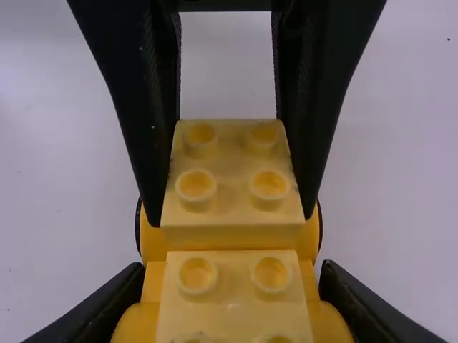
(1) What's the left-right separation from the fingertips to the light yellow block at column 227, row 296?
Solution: left 0.1 cm
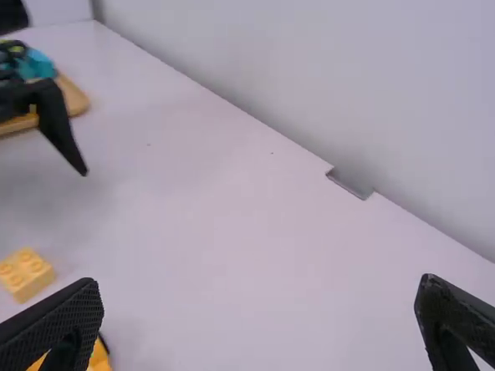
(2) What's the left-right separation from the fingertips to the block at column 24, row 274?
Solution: left 19.4 cm
